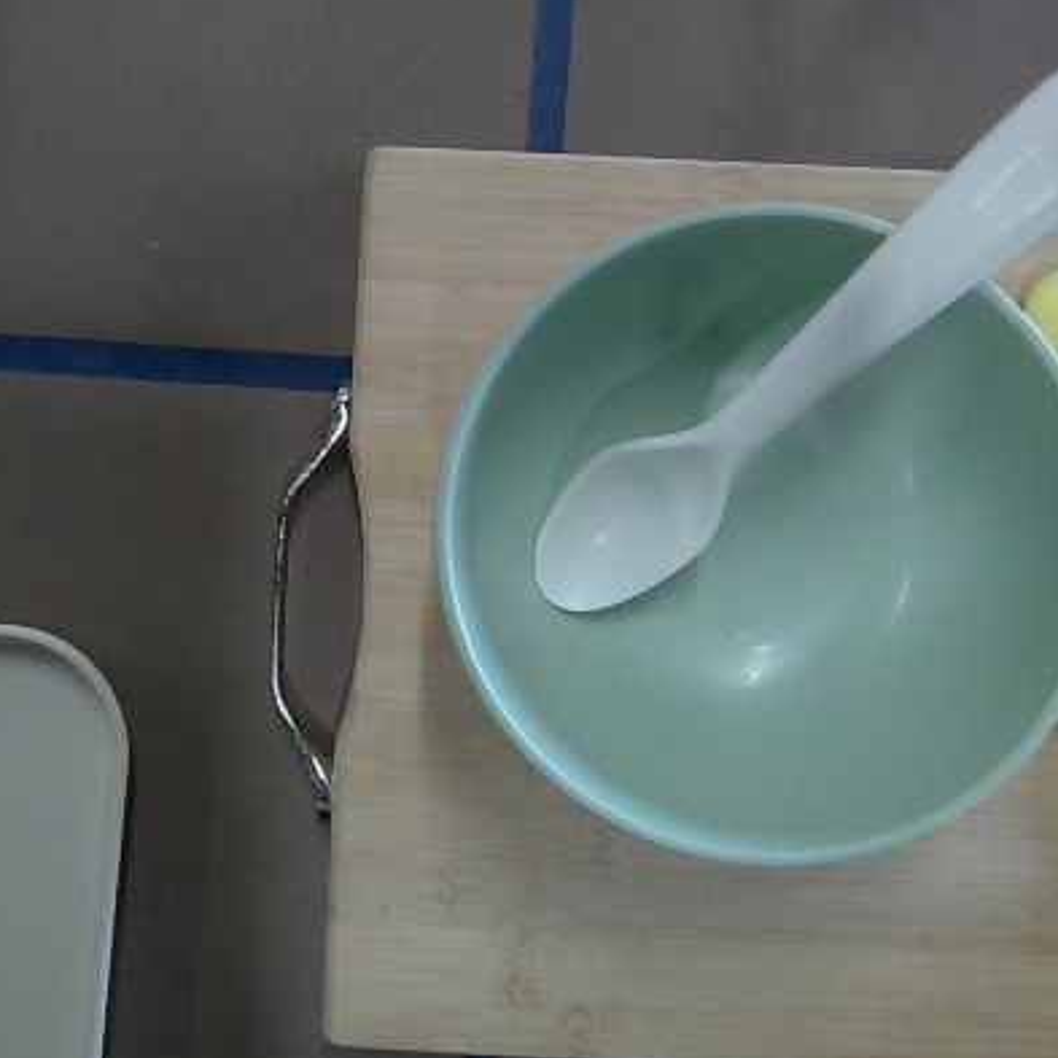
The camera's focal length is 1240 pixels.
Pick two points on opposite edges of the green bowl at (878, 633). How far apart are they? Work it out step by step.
Actual span ~ 13.5 cm
Opposite edges: (773, 205), (773, 862)
Span in pixels = 862 - 205 = 657 px
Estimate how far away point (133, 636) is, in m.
0.34
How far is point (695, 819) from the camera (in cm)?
26.4
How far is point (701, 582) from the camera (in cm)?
30.9
